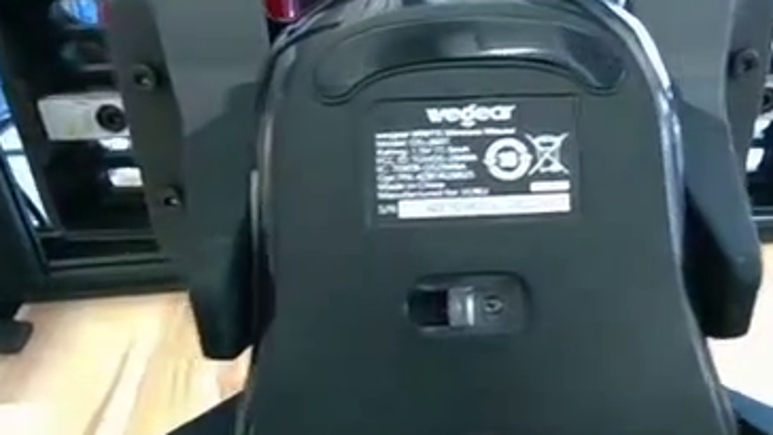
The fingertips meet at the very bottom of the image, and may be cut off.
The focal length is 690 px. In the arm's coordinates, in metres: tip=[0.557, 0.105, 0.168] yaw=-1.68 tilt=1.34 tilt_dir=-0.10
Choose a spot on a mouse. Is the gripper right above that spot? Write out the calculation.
Mouse: at (478, 234)
Where the gripper would land: (501, 415)
Offset right in the picture ≈ -0.004 m
Offset up in the picture ≈ -0.008 m (measured in the arm's xy plane; from this camera angle, the point appears above the landing spot)
Picture right, in the arm's axes = (cos(yaw), sin(yaw)) = (cos(-1.68), sin(-1.68)) = (-0.109, -0.994)
Picture up, in the arm's axes = (-sin(yaw), cos(yaw)) = (0.994, -0.109)
Move = offset right × picture right + offset up × picture up = -0.004 × (-0.109, -0.994) + (-0.008) × (0.994, -0.109) = (-0.008, 0.005) m
Goal = tip + move = (0.557, 0.105) + (-0.008, 0.005) = (0.549, 0.110) m
Length of the move = √((-0.008)² + 0.005²) = 0.009 m
Lined up (within 0.02 m)? 0.009 < 0.02, so yes
